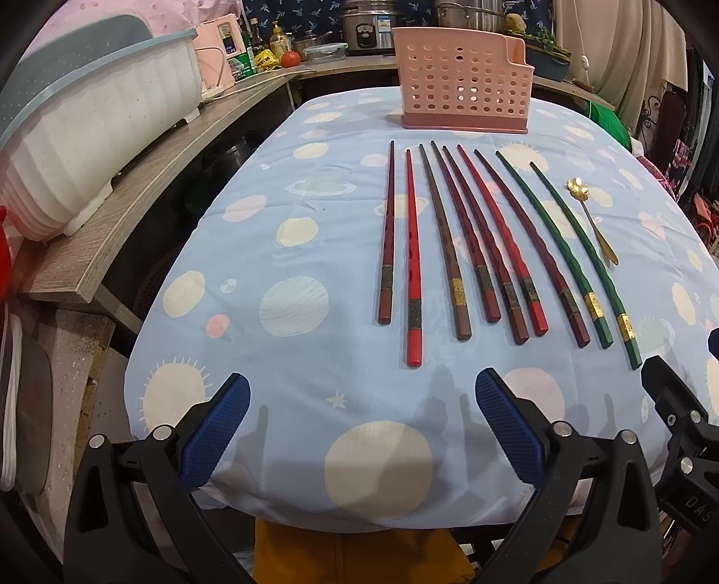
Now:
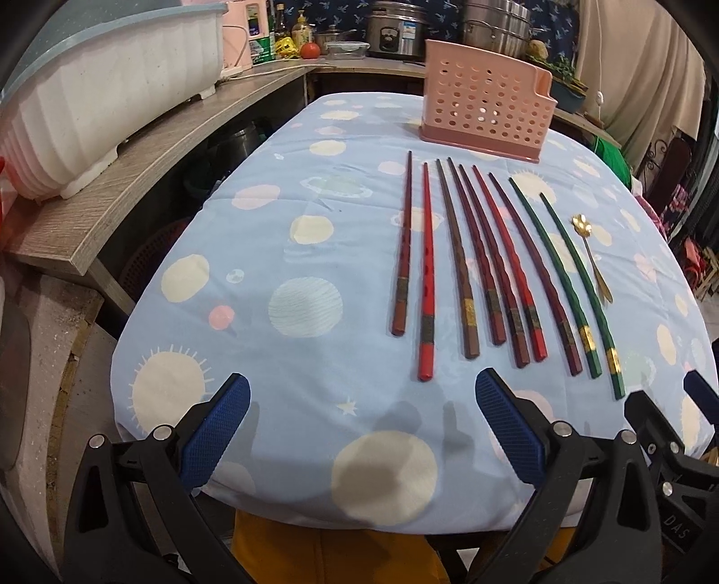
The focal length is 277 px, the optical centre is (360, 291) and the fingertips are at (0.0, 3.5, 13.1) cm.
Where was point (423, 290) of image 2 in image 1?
[409, 276]
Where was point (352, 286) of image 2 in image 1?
[338, 281]
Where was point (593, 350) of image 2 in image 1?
[601, 318]
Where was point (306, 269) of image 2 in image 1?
[293, 270]
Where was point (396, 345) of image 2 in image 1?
[383, 334]
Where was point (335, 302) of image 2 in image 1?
[321, 298]
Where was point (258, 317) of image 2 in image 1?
[250, 322]
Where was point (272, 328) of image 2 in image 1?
[263, 330]
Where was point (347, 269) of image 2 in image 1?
[332, 265]
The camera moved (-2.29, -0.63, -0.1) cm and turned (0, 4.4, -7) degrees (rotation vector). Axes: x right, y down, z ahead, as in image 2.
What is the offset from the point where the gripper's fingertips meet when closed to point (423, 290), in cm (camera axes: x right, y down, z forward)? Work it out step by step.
In image 1: (409, 276)
Lens distortion: small
With the camera's turn undone = (409, 276) rotated by (0, -4.4, 7) degrees = (389, 281)
Disparity in x = 389 − 423 = -34 px
Pixels from centre = 389 − 360 = 29 px
Depth = (focal length × move right − pixels from centre × move ahead) ÷ disparity = (277 × (-2.29) − 29 × (-0.1)) ÷ (-34) = (-634.33 − (-2.9)) ÷ (-34) = -631.43 ÷ (-34) = 18.6 cm
Right of the camera = (x − centre x) × depth ÷ focal length = (423 − 360) × 18.6 ÷ 277 = 4.2 cm
Down from the camera = (y − centre y) × depth ÷ focal length = (290 − 291) × 18.6 ÷ 277 = -0.1 cm
Offset = (right, down, depth) − fingertips = (4.2, -0.1, 18.6) − (0.0, 3.5, 13.1) = (4.2, -3.6, 5.5) cm
If I closed now, would that point be between the fingertips? no
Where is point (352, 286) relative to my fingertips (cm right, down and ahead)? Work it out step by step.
In image 1: (338, 281)
Lens distortion: small
With the camera's turn undone = (338, 281) rotated by (0, -4.4, 7) degrees = (318, 277)
Disparity in x = 318 − 352 = -34 px
Pixels from centre = 318 − 360 = -42 px
Depth = (focal length × move right − pixels from centre × move ahead) ÷ disparity = (277 × (-2.29) − (-42) × (-0.1)) ÷ (-34) = (-634.33 − 4.2) ÷ (-34) = -638.53 ÷ (-34) = 18.8 cm
Right of the camera = (x − centre x) × depth ÷ focal length = (352 − 360) × 18.8 ÷ 277 = -0.5 cm
Down from the camera = (y − centre y) × depth ÷ focal length = (286 − 291) × 18.8 ÷ 277 = -0.3 cm
Offset = (right, down, depth) − fingertips = (-0.5, -0.3, 18.8) − (0.0, 3.5, 13.1) = (-0.5, -3.8, 5.7) cm
If I closed now, would that point be between the fingertips? no
